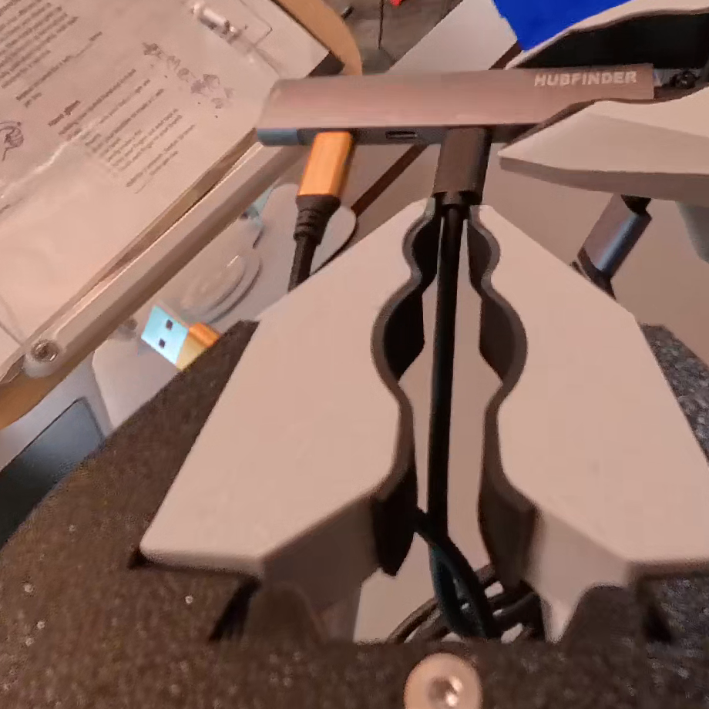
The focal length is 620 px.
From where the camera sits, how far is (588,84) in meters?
0.137

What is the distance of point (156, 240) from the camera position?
36.8cm

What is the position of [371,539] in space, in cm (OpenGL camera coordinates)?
(0.3, -2.0, -7.4)

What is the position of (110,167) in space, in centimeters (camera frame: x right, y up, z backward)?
(-13.3, 10.8, -36.2)

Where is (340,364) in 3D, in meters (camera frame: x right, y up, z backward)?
(-0.001, -0.001, -0.091)

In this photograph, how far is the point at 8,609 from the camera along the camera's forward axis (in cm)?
6.9

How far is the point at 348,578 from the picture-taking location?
0.250 ft

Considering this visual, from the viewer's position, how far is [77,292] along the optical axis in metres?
0.350

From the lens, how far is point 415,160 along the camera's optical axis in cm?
47.9

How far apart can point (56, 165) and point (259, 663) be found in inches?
14.24

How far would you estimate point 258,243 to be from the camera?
53.1 centimetres

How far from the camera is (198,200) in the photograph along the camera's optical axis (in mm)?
371

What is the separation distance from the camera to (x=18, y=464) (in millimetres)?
524
